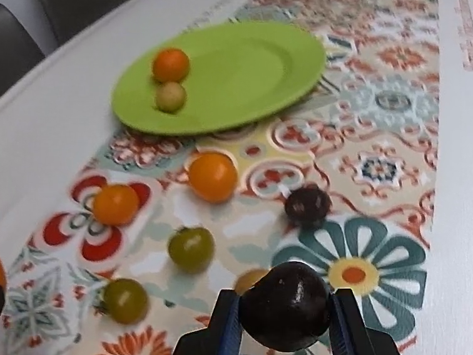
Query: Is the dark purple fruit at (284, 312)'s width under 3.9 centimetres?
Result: Yes.
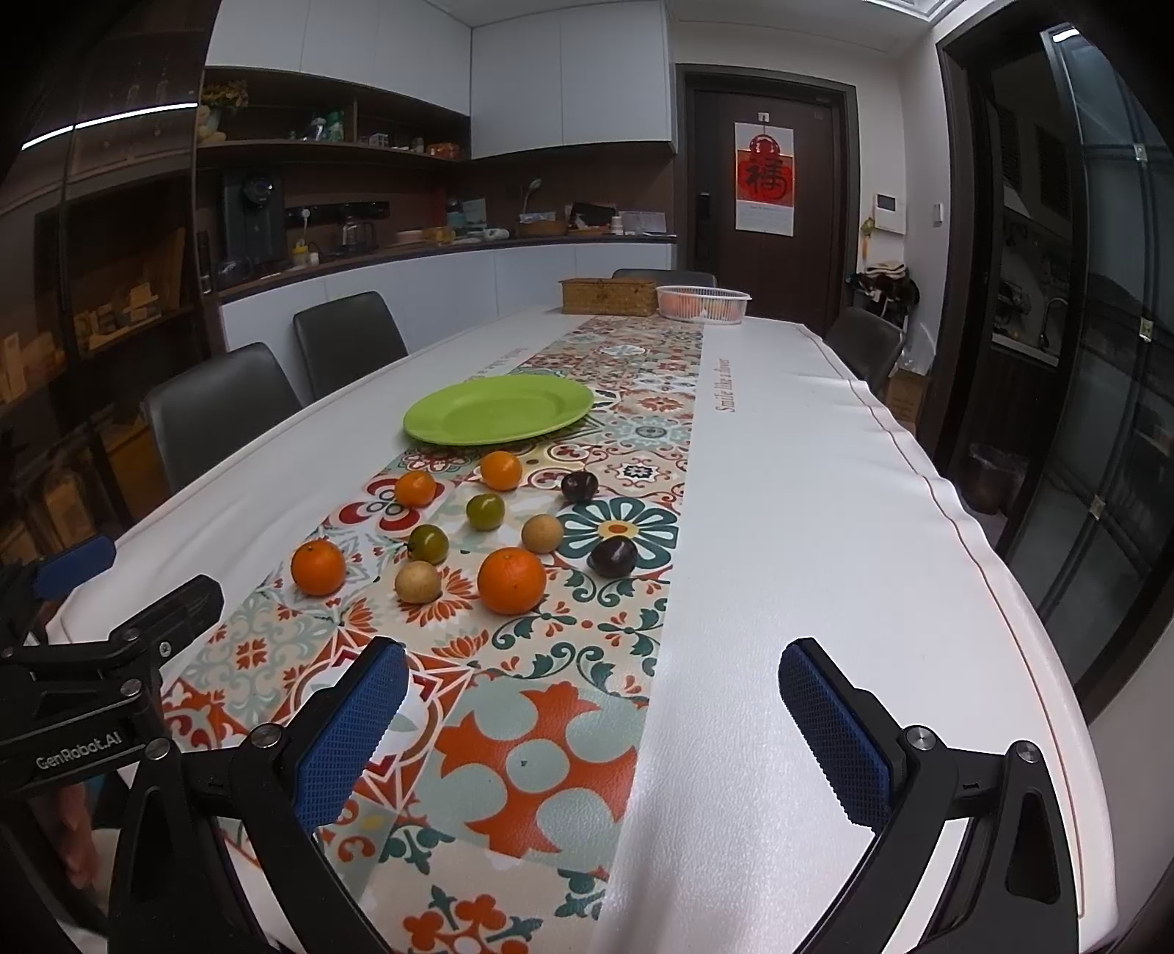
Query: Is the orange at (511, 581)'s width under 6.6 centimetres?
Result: Yes.
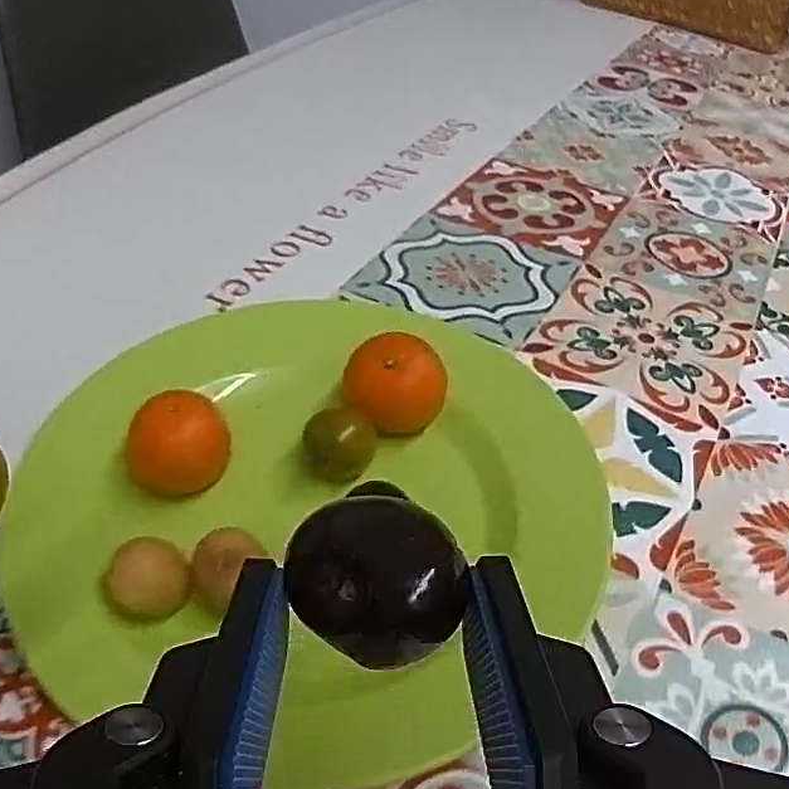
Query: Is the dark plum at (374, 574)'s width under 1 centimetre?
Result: No.
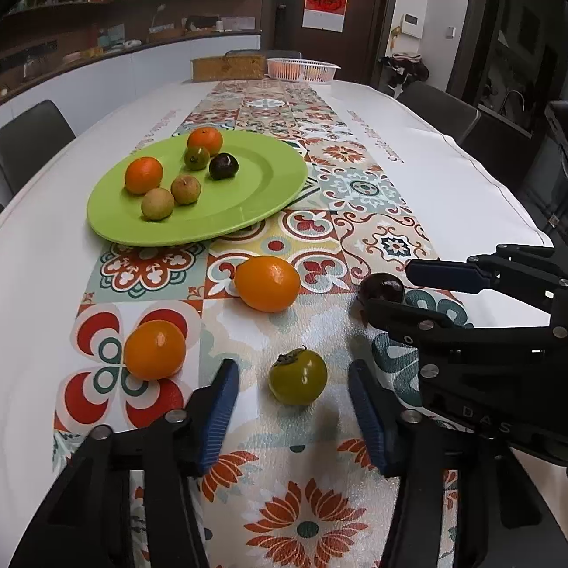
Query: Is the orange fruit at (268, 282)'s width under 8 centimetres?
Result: Yes.
